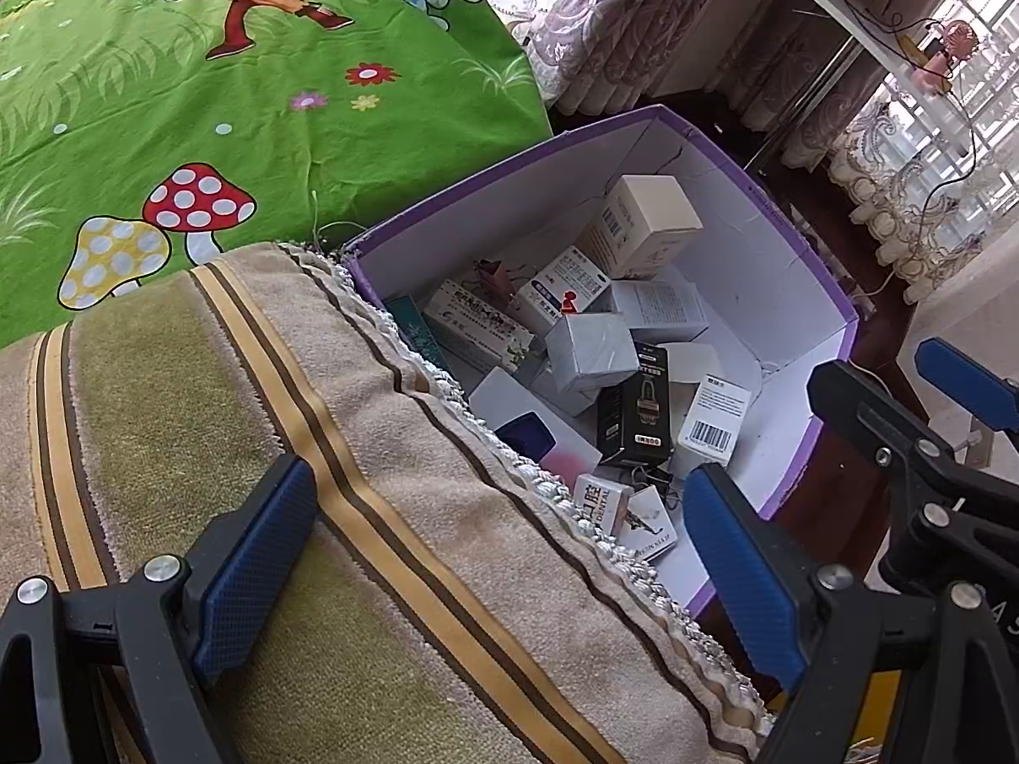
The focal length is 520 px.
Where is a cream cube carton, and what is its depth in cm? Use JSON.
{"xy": [655, 224], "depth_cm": 33.5}
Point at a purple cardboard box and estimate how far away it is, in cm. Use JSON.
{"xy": [761, 279], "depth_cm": 40.4}
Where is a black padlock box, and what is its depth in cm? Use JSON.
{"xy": [638, 410], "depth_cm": 33.1}
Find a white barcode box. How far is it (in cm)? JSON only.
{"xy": [714, 418], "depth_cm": 33.5}
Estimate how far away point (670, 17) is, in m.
1.024
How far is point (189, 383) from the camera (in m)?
0.116
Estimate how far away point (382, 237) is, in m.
0.251
